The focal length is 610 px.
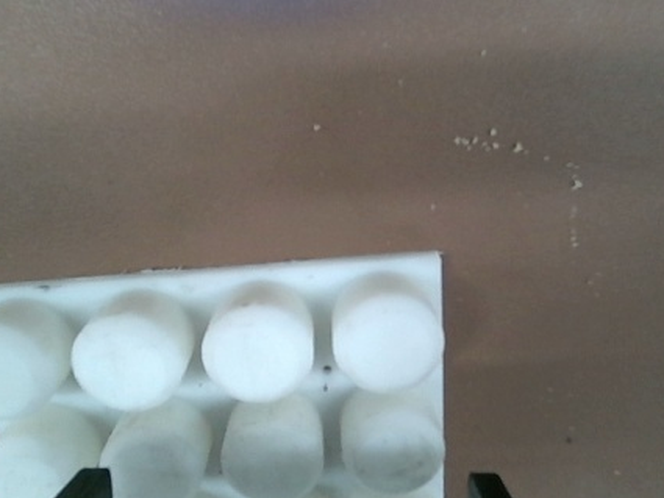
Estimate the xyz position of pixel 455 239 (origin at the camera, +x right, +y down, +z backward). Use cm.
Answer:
(3.3, -0.2, -16.1)

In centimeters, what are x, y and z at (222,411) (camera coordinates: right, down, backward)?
(-3.1, 4.7, -17.2)

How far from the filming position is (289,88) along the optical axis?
14.7 cm

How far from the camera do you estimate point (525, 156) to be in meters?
0.154

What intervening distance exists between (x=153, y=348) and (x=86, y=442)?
0.146 feet

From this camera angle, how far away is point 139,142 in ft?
0.494

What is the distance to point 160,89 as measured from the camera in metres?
0.147

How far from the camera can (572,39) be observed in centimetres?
14.5

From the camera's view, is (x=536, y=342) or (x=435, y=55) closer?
(x=435, y=55)

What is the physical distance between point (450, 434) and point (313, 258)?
0.231 ft

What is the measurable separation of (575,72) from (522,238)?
0.142 ft

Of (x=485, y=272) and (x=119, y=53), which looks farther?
(x=485, y=272)

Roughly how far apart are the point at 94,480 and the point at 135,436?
16mm

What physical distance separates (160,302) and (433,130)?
8.2cm

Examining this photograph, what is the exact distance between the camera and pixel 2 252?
6.27 inches

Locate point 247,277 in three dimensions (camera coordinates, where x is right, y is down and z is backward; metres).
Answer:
(-0.022, 0.007, -0.159)

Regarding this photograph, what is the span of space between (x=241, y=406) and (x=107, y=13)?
4.14 inches

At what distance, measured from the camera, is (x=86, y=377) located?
14.7 cm

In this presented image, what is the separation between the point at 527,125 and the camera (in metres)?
0.152

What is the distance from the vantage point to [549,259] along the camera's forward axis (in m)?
0.163
